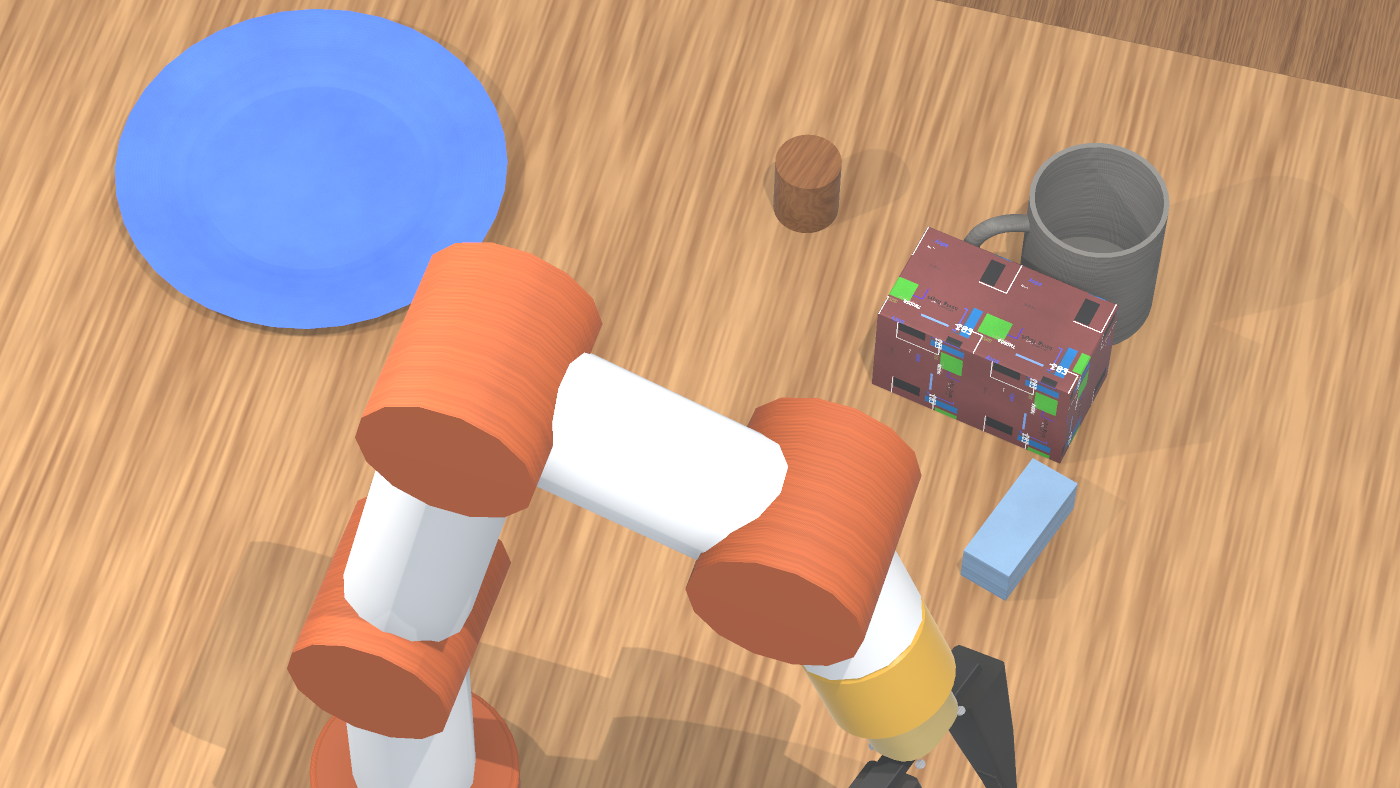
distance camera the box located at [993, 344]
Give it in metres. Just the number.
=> 2.38
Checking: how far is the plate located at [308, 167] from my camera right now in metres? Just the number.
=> 2.53
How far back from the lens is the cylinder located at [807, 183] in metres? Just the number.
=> 2.48
